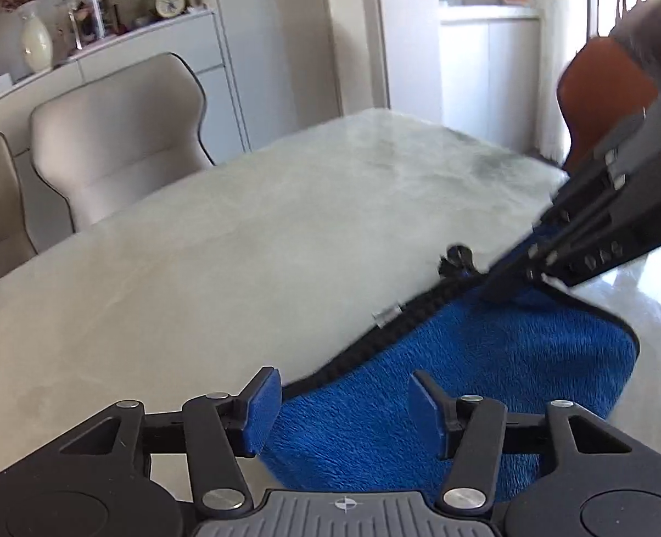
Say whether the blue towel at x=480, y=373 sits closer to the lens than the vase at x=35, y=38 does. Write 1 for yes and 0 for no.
1
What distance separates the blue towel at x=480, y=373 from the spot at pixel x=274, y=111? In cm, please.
approximately 122.6 cm
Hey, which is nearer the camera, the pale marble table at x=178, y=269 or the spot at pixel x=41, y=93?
the pale marble table at x=178, y=269
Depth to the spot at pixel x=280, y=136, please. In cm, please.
approximately 131.4 cm
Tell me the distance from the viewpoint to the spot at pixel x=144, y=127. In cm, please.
approximately 88.7 cm
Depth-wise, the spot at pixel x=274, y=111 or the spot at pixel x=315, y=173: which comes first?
the spot at pixel x=315, y=173
